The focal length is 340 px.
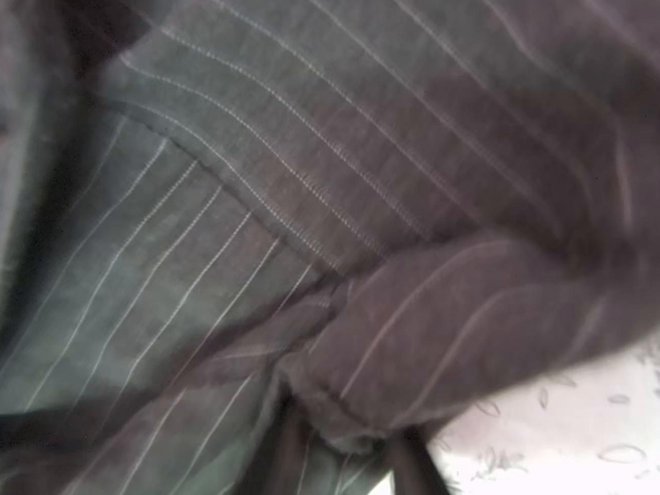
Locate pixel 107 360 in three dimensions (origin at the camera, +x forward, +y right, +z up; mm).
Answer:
(105, -65, -30)

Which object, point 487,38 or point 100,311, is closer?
point 487,38

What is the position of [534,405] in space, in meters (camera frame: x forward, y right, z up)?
(0.096, 0.057, -0.041)

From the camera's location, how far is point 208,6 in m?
0.08

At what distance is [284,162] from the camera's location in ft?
0.29

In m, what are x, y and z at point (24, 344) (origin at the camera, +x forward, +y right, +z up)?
(0.108, -0.092, -0.027)

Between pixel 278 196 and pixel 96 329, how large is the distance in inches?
2.57

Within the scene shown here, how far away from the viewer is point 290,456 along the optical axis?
3.18 inches

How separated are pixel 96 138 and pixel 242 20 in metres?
0.05

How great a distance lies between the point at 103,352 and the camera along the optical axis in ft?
0.34

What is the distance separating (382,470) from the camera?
0.336 feet

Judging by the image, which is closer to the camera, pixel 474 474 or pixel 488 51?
pixel 488 51

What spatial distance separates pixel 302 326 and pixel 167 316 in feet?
0.13

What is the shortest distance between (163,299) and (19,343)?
49 mm

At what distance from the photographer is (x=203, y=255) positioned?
0.10 meters

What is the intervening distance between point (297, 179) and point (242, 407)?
0.06 metres

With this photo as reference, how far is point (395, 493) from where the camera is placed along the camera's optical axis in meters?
0.08

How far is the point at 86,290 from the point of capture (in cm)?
10.1

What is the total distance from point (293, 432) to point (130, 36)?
103mm

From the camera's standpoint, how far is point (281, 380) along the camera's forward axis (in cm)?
9.4
